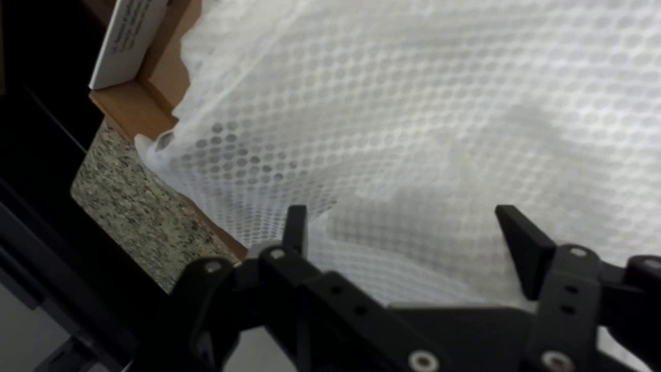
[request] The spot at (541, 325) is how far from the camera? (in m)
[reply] about 0.080 meters
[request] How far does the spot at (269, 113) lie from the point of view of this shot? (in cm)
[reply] about 16.4 centimeters
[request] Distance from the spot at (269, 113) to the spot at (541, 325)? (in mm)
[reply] about 126 millimeters
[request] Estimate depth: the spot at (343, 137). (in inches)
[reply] about 6.8 inches
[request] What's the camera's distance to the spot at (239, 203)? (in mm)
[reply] about 209 millimeters
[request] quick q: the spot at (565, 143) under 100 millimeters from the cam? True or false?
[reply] false
